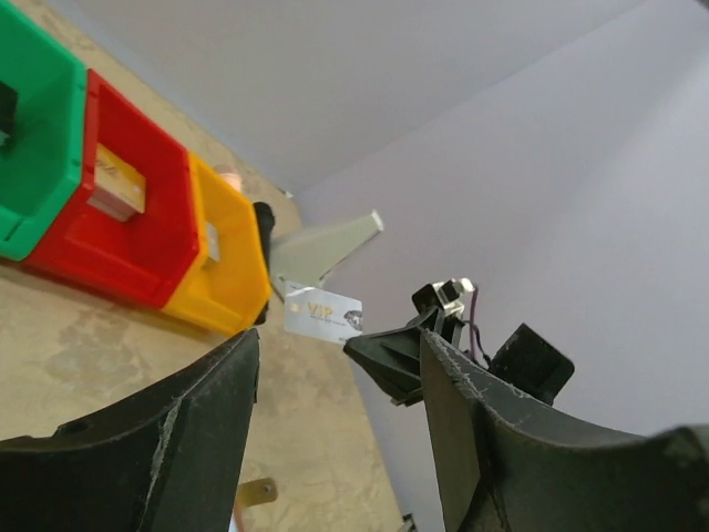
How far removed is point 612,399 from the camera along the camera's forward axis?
0.721m

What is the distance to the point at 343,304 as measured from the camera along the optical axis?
1.418ft

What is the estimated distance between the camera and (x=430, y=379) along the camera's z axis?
12.6 cm

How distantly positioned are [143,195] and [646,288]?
78.9cm

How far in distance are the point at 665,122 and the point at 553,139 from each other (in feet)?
0.642

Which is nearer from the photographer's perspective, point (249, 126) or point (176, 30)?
point (176, 30)

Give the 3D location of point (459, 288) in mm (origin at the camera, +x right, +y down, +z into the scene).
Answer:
(115, 22, 509)

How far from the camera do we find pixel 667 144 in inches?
31.22

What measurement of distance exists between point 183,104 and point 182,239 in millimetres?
387

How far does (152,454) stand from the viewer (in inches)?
2.78

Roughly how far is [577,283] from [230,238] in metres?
0.612

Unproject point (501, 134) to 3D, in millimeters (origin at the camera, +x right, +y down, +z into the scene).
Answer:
(297, -286, 913)

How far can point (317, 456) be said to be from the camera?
1.946 feet

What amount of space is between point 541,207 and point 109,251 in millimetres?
743

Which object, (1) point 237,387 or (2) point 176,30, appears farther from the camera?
(2) point 176,30

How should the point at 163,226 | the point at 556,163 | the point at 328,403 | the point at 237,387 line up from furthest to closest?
1. the point at 556,163
2. the point at 328,403
3. the point at 163,226
4. the point at 237,387

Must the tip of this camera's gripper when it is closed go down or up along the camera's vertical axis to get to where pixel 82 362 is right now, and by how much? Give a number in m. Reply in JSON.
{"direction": "down", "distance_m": 0.047}

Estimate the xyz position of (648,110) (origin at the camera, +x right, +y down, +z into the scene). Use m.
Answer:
(0.553, -0.307, 0.822)

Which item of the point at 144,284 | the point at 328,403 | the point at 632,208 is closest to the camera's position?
the point at 144,284

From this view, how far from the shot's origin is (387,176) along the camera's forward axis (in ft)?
3.229

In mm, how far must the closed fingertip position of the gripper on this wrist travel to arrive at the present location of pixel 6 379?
259

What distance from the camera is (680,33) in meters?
0.841

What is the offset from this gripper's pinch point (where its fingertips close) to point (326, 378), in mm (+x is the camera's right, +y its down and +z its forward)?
(-52, 161, 589)

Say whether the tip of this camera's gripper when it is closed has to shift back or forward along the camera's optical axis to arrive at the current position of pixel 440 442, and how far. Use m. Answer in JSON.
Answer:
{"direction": "back", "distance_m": 0.036}

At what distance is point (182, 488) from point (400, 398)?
371 mm

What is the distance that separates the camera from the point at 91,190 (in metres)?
0.306

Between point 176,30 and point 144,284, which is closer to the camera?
point 144,284
